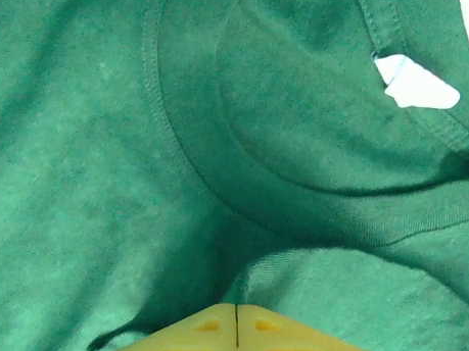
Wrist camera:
depth reading for the green cloth at pixel 154,132: 6 inches.
the small white label at pixel 413,87 depth from viewpoint: 6 inches.
